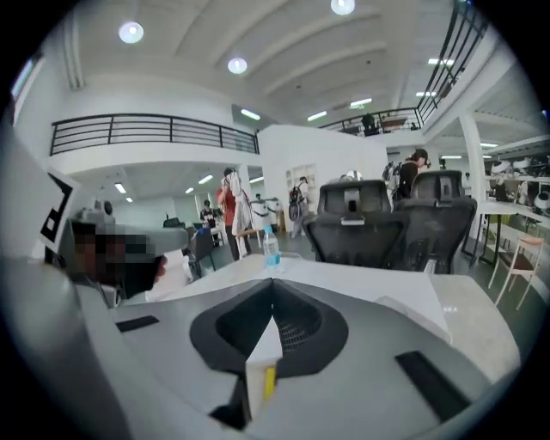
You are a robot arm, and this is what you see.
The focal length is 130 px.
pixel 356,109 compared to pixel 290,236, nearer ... pixel 290,236
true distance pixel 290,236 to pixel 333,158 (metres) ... 2.24
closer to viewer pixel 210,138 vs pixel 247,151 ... pixel 210,138
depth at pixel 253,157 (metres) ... 4.18
